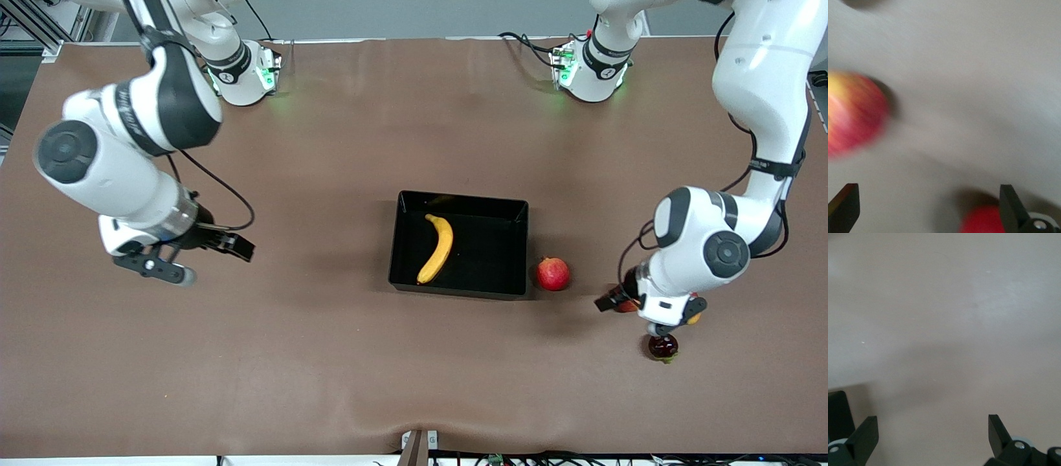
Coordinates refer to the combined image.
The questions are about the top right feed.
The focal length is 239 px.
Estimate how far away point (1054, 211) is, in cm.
27.3
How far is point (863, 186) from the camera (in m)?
0.264
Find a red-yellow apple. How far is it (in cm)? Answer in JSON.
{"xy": [838, 113], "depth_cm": 18.2}
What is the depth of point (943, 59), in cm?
23.9
